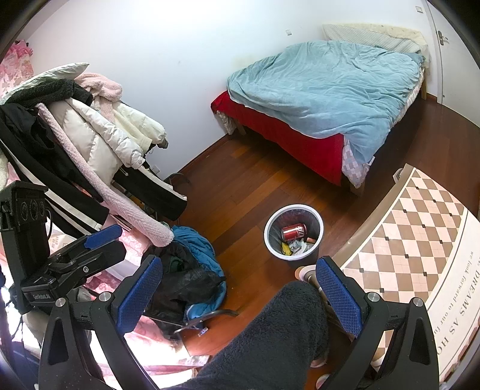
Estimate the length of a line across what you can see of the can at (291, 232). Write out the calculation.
Real span ≈ 11.7 cm
Edges: (281, 235), (306, 229)
Apparent span = √((306 − 281)² + (235 − 229)²) = 26 px
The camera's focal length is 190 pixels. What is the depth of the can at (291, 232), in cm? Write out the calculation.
Depth = focal length × real span ÷ apparent span = 190 × 11.7 ÷ 26 = 85.5 cm
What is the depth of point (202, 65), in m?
1.41
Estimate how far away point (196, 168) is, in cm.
191.0
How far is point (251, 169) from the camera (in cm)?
151.5
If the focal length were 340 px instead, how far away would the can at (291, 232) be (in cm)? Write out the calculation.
Depth = focal length × real span ÷ apparent span = 340 × 11.7 ÷ 26 = 153.0 cm
